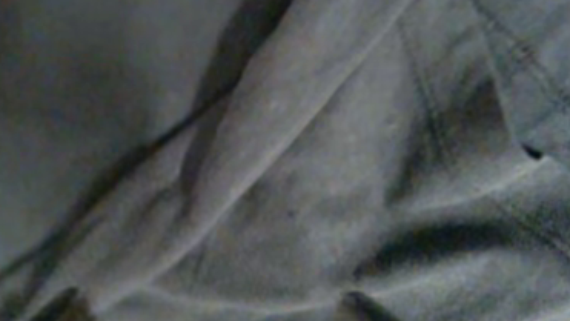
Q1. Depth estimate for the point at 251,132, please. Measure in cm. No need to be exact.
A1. 19 centimeters

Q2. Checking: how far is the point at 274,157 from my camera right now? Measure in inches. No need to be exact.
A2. 8 inches

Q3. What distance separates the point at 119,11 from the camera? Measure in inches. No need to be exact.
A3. 8 inches

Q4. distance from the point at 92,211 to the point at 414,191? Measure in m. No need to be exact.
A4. 0.13 meters

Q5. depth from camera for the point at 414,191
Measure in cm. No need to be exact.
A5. 19 centimeters

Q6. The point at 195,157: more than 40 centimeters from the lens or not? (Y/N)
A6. N

